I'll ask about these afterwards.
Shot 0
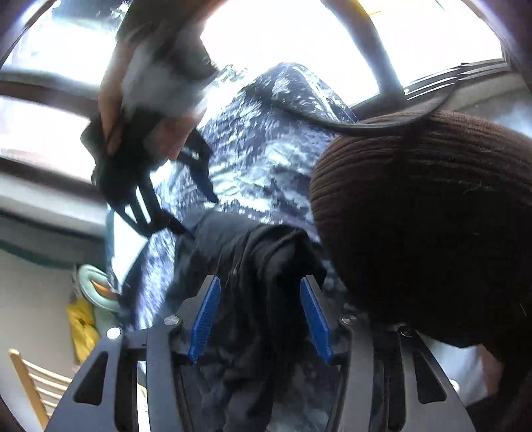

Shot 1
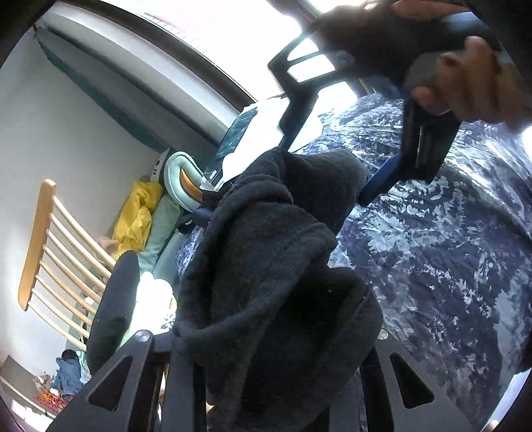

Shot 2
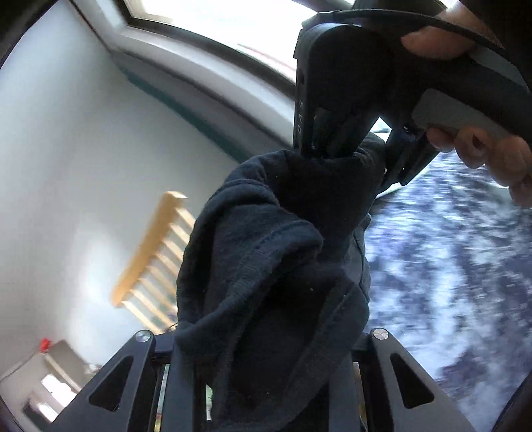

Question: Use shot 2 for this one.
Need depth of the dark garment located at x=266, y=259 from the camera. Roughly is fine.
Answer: 66 millimeters

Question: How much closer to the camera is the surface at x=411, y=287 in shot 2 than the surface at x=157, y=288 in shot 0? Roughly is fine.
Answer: 150 millimeters

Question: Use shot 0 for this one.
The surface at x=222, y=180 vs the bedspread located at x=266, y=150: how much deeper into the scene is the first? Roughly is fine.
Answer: 50 millimeters

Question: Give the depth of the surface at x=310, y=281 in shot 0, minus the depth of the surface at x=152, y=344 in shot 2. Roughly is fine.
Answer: 42 millimeters

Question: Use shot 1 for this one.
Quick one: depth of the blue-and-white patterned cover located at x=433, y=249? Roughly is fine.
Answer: 139 millimeters

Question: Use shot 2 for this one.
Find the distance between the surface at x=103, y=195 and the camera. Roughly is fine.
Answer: 1336 millimeters

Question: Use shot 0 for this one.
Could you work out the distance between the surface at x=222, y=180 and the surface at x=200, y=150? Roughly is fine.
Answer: 116 millimeters

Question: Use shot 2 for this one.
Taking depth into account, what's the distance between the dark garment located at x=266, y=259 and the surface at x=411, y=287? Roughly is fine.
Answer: 315 millimeters

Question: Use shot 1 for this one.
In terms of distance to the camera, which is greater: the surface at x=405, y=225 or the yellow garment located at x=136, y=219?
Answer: the yellow garment located at x=136, y=219

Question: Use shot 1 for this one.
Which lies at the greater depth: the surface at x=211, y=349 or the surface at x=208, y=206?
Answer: the surface at x=208, y=206

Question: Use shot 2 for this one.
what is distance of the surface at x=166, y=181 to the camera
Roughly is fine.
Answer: 1426 millimeters

